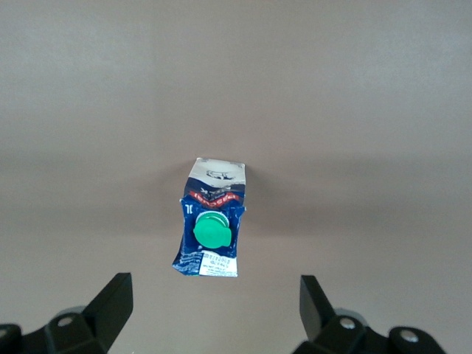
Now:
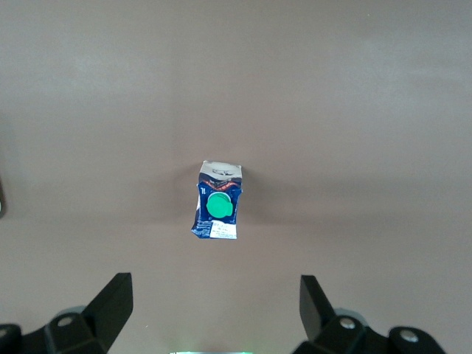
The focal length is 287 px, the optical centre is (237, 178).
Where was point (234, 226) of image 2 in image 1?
[233, 260]
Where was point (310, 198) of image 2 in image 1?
[333, 205]
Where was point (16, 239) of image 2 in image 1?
out of view
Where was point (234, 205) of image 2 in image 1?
[233, 231]
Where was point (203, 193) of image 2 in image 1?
[190, 213]
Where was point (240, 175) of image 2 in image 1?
[243, 179]
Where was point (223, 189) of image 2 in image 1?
[219, 206]
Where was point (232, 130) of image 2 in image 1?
[234, 119]
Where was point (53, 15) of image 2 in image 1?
out of view
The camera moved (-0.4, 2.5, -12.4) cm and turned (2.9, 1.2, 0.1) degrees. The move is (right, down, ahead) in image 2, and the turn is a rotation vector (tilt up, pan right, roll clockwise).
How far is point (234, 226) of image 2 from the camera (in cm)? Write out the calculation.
In image 1: (233, 260)
Lens distortion: small
Corrected for the turn = (233, 260) rotated by (-2.9, -1.2, -0.1) degrees = (227, 276)
Parallax in y = 276 - 226 = 50 px
Pixels from centre = 276 - 178 = 98 px
Depth = (focal length * move down - pixels from centre * move ahead) / parallax = (287 * 2.5 - 98 * (-12.4)) / 50 = (717.5 - (-1215.2)) / 50 = 1932.7 / 50 = 38.7 cm
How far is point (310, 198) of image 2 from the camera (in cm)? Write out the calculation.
In image 1: (333, 205)
Lens distortion: small
Corrected for the turn = (333, 205) rotated by (-2.9, -1.2, -0.1) degrees = (327, 219)
Parallax in y = 219 - 198 = 21 px
Pixels from centre = 219 - 178 = 41 px
Depth = (focal length * move down - pixels from centre * move ahead) / parallax = (287 * 2.5 - 41 * (-12.4)) / 21 = (717.5 - (-508.4)) / 21 = 1225.9 / 21 = 58.4 cm
